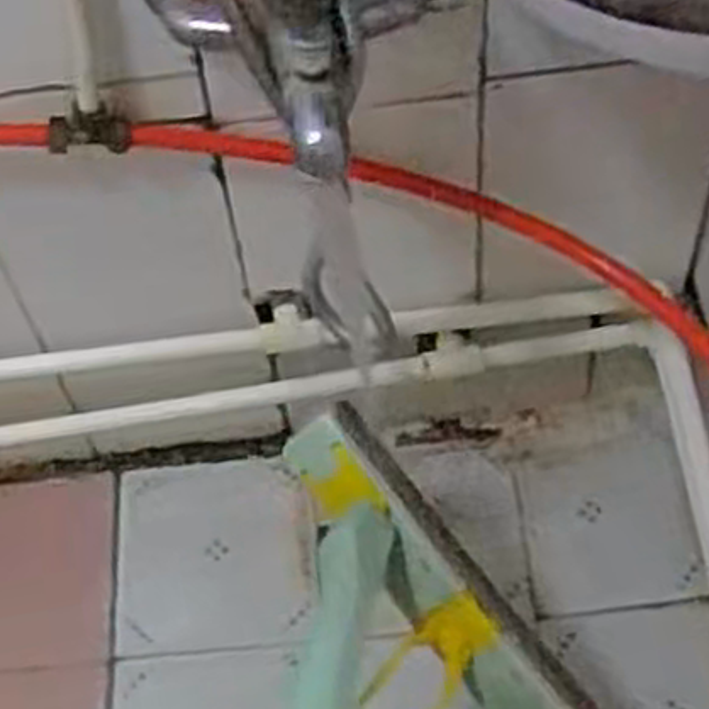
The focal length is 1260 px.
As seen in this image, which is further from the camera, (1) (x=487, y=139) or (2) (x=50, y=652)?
(2) (x=50, y=652)

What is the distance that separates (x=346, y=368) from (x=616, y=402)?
280mm

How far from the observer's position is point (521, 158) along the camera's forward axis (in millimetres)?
974

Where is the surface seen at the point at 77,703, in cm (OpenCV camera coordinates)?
(-25.4, 31.9, 115.0)

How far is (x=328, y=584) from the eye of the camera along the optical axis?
85.9cm

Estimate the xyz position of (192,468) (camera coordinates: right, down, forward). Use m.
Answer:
(-0.161, 0.114, 1.254)

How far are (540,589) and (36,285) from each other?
53.2 centimetres

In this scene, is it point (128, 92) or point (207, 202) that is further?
point (207, 202)

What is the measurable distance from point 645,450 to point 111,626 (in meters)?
0.53

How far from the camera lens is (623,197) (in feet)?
3.40

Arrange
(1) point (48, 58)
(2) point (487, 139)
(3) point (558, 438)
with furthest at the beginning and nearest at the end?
(3) point (558, 438) → (2) point (487, 139) → (1) point (48, 58)

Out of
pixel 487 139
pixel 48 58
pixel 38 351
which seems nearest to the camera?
pixel 48 58

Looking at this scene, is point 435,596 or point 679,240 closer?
point 435,596

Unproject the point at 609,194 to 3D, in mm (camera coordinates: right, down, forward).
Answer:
(206, -130, 1031)

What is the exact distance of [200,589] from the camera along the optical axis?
119.3cm

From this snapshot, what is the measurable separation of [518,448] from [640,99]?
411 mm

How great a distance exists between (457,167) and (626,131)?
0.13 metres

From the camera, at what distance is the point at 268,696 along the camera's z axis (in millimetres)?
1115

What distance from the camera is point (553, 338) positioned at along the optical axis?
1.12 m

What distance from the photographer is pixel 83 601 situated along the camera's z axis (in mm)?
1202

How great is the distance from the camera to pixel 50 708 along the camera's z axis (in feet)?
3.77

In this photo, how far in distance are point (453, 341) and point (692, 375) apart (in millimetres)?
203

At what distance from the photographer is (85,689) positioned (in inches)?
45.44
